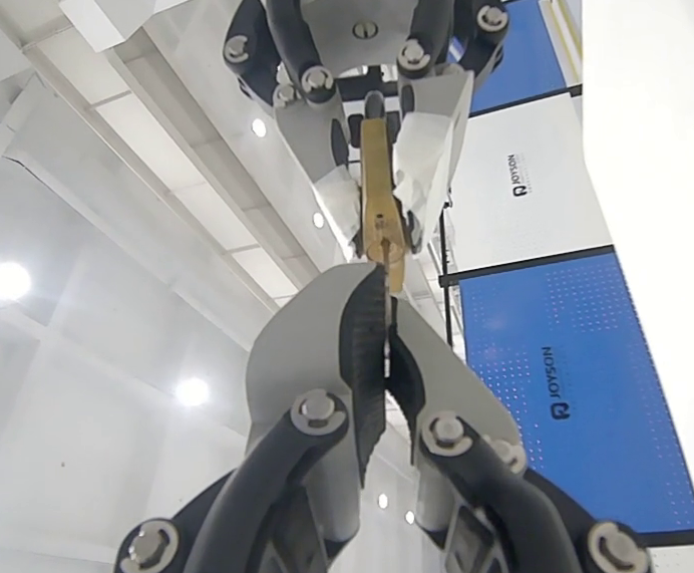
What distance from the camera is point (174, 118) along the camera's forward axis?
470.9 cm

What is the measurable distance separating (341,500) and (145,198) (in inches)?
189.44

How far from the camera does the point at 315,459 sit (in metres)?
0.08

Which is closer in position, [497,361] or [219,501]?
[219,501]

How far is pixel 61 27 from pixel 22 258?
1.68 m

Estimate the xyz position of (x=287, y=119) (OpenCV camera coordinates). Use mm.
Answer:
(-20, -56, 166)

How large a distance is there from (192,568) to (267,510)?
0.043ft

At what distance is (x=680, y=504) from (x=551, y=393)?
2.231ft

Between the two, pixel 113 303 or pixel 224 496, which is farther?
pixel 113 303

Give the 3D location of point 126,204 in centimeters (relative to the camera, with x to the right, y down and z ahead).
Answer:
(-186.2, -69.5, 426.5)

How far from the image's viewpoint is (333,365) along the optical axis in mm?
100

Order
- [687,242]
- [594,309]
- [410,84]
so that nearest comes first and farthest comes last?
[410,84]
[687,242]
[594,309]

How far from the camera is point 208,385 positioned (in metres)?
4.72

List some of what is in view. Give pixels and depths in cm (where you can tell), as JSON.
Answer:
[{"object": "lock", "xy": [377, 172], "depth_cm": 14.2}, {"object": "key", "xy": [393, 277]}]

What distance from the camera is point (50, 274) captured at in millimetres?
3548

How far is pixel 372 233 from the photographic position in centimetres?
13.7

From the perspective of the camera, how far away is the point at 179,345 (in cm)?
450.3

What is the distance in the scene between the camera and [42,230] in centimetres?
354.9
